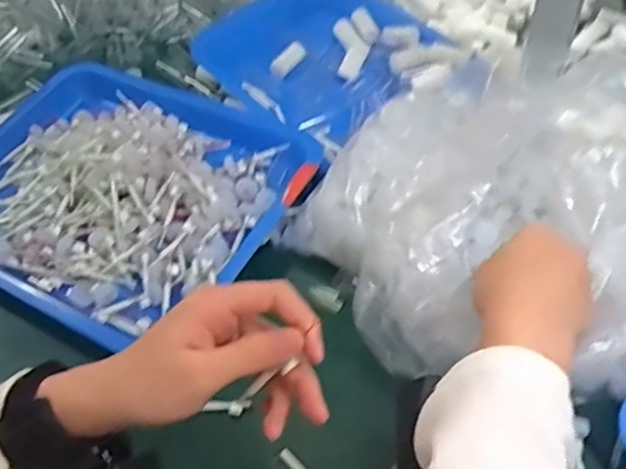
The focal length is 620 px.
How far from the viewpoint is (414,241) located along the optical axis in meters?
0.46

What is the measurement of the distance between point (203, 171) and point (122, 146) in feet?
0.25

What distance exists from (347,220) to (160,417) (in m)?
0.25

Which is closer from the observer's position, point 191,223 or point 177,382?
point 177,382

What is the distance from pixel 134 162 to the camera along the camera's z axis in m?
0.54

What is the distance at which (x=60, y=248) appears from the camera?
51.8 cm

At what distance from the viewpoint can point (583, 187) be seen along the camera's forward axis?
0.47m

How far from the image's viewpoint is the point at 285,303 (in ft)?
1.04

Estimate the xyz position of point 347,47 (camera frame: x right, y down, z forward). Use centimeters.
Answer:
(3.6, -19.9, 66.4)

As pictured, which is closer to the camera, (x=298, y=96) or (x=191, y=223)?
(x=191, y=223)

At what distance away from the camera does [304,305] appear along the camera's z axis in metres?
0.32

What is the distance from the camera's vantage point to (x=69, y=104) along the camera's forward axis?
0.65 meters

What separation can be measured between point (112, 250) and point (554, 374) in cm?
36.3

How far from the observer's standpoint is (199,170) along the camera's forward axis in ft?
1.86

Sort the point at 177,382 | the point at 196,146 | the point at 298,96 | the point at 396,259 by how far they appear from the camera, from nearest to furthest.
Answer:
the point at 177,382, the point at 396,259, the point at 196,146, the point at 298,96

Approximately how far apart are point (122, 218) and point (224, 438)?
21.2 cm

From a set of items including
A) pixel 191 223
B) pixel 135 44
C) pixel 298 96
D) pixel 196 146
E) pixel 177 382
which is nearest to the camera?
pixel 177 382

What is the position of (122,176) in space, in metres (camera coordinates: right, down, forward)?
(-0.163, -0.050, 0.526)

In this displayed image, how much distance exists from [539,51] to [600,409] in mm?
283

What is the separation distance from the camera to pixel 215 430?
1.432ft

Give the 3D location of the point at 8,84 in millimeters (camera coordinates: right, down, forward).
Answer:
(-376, -185, 747)

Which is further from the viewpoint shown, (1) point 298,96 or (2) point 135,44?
(2) point 135,44

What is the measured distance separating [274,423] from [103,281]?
0.24 metres
